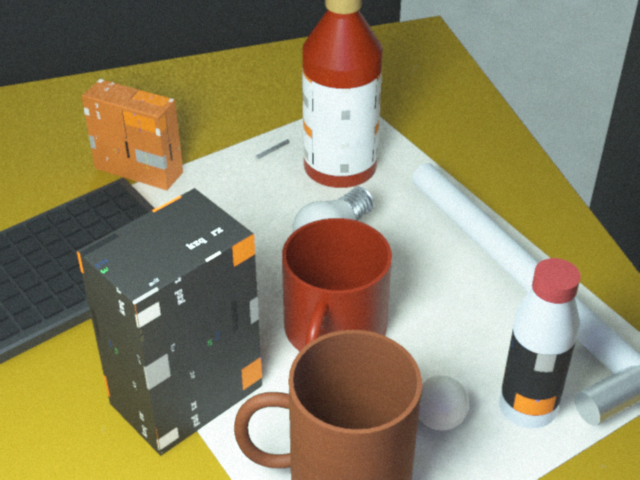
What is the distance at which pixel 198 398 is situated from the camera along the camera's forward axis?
0.73 metres

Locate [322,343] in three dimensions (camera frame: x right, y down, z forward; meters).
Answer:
(0.002, 0.067, 0.670)

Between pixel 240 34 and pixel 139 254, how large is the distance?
0.69 m

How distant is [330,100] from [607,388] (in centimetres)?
33.5

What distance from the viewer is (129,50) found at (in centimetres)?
126.3

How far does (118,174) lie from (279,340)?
25.8 cm

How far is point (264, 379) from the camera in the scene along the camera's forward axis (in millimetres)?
787

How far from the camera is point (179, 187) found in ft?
3.14

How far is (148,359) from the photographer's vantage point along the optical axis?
666 mm

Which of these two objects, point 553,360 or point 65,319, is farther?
point 65,319

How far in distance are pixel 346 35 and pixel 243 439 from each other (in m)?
0.36

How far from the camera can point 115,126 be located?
0.93 m

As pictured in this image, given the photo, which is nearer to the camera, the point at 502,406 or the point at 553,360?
the point at 553,360

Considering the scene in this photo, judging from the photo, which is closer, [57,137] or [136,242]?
[136,242]

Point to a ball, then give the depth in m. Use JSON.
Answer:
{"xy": [443, 402], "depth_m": 0.726}

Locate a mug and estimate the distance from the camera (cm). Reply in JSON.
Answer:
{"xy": [345, 398], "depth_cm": 71.7}

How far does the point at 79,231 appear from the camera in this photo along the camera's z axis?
0.89 meters

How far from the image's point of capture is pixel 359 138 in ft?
3.02

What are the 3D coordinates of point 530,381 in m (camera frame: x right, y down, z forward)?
(0.147, 0.099, 0.720)
